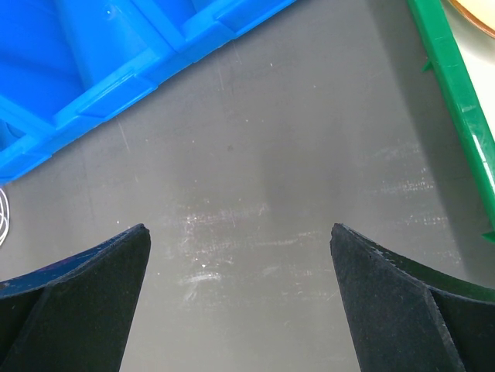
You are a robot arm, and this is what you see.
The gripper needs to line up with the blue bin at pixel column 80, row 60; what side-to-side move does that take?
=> 182 millimeters left or so.
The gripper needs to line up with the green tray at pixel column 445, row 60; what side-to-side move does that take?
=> 115 millimeters right or so.
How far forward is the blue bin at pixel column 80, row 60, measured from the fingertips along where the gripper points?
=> Around 245 millimeters to go.
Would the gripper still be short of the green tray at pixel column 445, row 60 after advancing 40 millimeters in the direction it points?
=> yes
